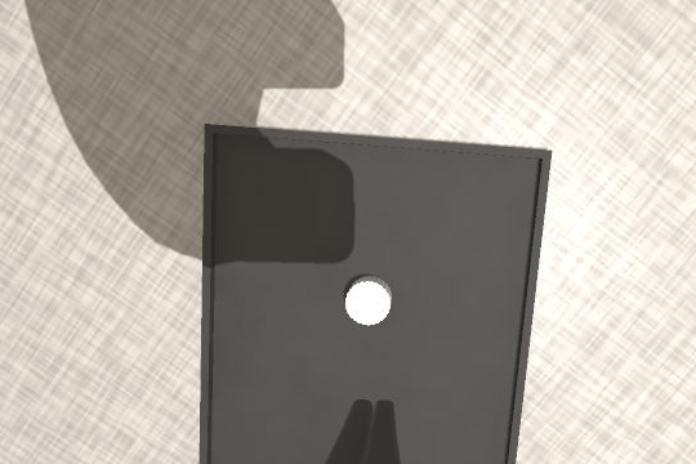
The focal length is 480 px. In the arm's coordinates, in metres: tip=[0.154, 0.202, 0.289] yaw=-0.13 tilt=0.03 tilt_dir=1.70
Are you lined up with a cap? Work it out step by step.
Cap: pixel (369, 300)
Spot straight below the gripper: (399, 266)
Offset right in the image ≈ -0.020 m
Offset up in the image ≈ -0.022 m
Image right, in the arm's axes = (cos(yaw), sin(yaw)) = (cos(-0.13), sin(-0.13)) = (0.992, -0.130)
Image up, in the arm's axes = (-sin(yaw), cos(yaw)) = (0.130, 0.992)
Move = offset right × image right + offset up × image up = -0.020 × (0.992, -0.130) + (-0.022) × (0.130, 0.992) = (-0.023, -0.019) m
New position = tip + move = (0.154, 0.202) + (-0.023, -0.019) = (0.131, 0.183) m
Length of the move = √((-0.023)² + (-0.019)²) = 0.030 m
Lined up (within 0.02 m)? 0.030 ≥ 0.02, so no
